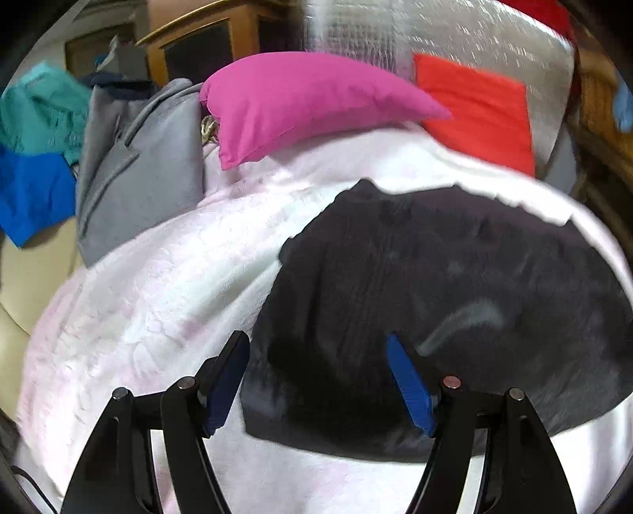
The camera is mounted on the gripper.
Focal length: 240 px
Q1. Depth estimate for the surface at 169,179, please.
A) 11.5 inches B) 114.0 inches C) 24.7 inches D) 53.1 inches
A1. A

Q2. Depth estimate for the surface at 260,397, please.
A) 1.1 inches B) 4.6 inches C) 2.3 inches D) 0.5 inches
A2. B

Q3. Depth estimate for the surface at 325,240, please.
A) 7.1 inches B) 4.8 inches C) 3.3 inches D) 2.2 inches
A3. A

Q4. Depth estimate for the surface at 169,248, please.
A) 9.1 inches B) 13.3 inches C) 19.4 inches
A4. A

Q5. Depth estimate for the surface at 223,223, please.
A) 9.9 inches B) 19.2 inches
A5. A

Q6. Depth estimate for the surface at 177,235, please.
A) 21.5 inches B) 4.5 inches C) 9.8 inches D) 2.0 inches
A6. C

